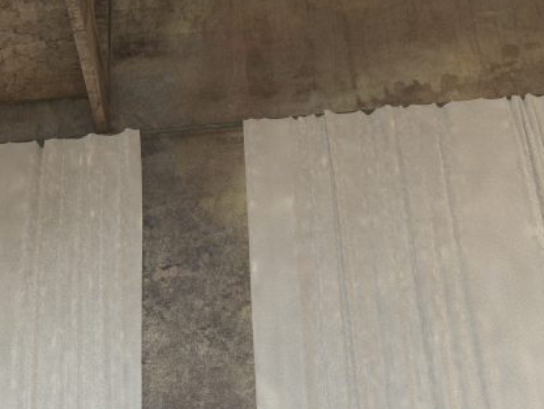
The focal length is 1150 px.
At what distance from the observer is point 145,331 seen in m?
9.78

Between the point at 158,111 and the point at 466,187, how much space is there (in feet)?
10.2

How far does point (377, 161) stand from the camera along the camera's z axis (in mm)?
10662

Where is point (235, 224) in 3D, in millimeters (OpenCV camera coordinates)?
(-334, 183, 10493)

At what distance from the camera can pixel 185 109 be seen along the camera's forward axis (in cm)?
1145

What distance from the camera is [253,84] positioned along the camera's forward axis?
1163 centimetres

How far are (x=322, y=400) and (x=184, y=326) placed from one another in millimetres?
1428

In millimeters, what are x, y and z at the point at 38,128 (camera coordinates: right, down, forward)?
(-2302, -739, 11387)

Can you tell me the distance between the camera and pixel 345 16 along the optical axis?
12178 millimetres

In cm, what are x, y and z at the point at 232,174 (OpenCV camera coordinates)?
(-37, -27, 1088)

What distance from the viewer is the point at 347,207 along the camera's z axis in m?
10.4

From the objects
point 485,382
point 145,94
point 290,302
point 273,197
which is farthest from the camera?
point 145,94

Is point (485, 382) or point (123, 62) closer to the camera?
point (485, 382)

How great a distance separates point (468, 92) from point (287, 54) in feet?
6.03

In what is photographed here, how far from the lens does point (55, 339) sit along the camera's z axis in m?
9.53

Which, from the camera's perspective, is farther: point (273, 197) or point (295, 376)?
point (273, 197)

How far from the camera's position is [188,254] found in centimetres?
1030

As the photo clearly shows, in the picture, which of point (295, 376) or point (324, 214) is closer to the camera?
point (295, 376)

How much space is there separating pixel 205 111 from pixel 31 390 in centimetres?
352

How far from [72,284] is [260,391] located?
6.53ft

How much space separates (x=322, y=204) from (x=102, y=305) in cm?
217

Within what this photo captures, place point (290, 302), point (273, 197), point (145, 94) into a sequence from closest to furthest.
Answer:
point (290, 302), point (273, 197), point (145, 94)

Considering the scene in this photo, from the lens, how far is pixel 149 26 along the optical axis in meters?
12.2
